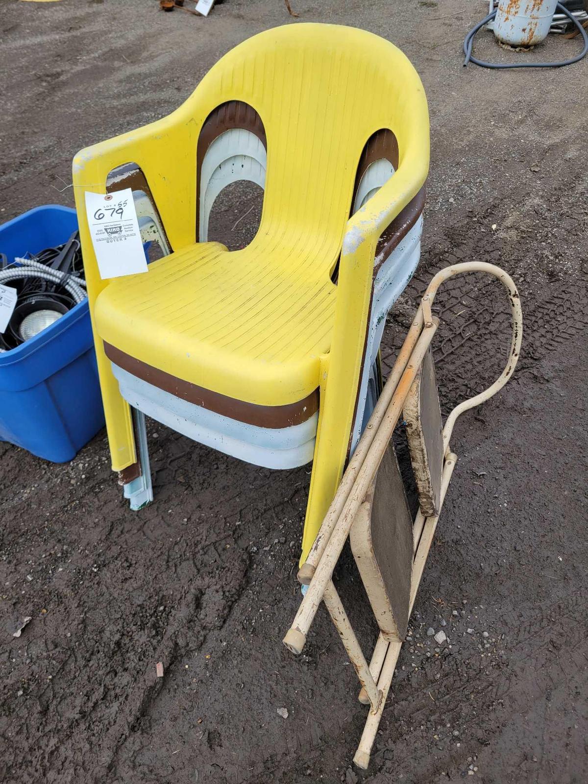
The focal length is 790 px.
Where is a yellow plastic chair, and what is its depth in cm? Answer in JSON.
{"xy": [296, 270], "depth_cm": 144.3}
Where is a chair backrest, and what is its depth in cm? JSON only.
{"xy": [315, 122], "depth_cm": 144.1}
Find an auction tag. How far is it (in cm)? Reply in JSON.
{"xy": [115, 233], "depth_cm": 129.8}
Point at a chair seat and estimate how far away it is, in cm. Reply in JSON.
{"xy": [227, 321], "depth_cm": 127.9}
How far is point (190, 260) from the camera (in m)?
1.458
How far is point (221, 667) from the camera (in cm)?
131.9
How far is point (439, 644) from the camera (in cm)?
132.7
